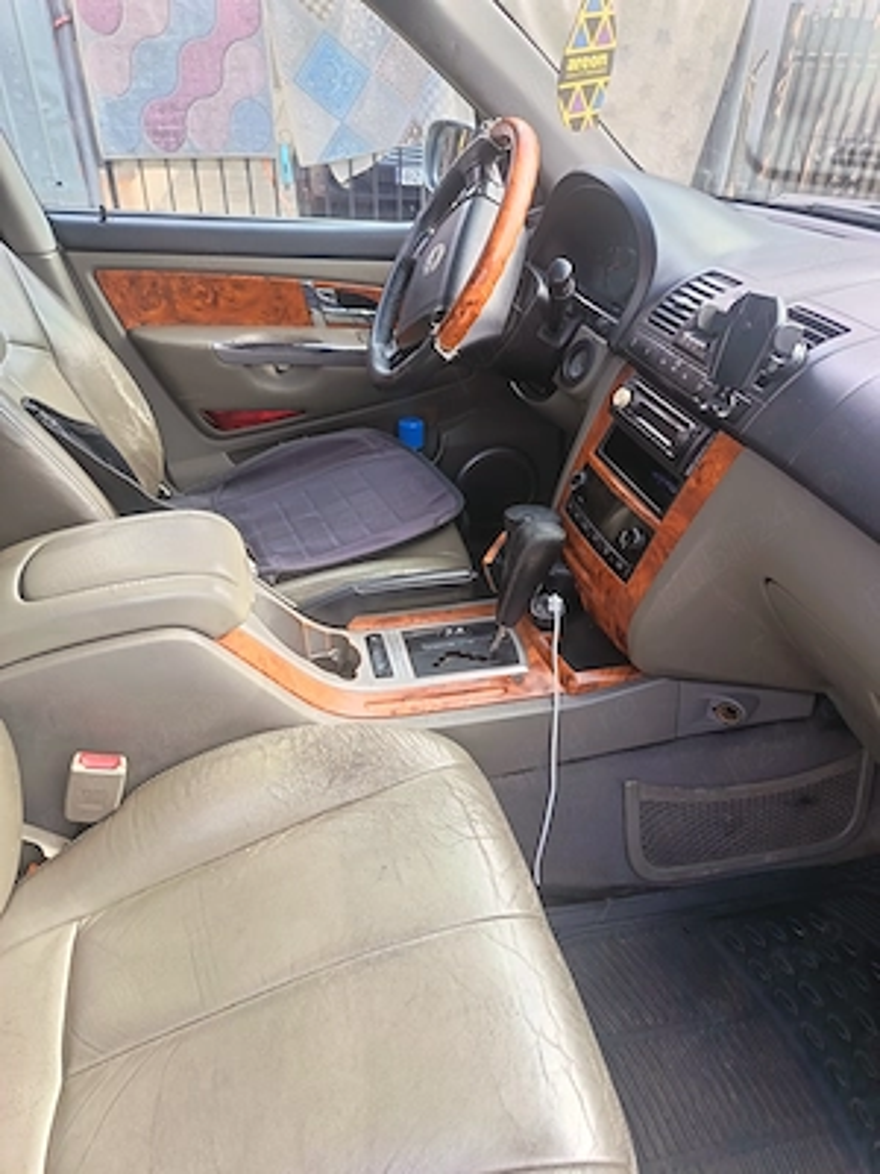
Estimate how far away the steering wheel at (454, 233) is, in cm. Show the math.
Endpoints: (513, 116), (411, 378)
Real span ≈ 39.6 cm
Span in the image = sqrt((513 - 411)^2 + (378 - 116)^2) = 281 px
Focal length ≈ 810 px
Depth = focal length * real span / span in the image = 810 * 39.6 / 281 = 114.1 cm
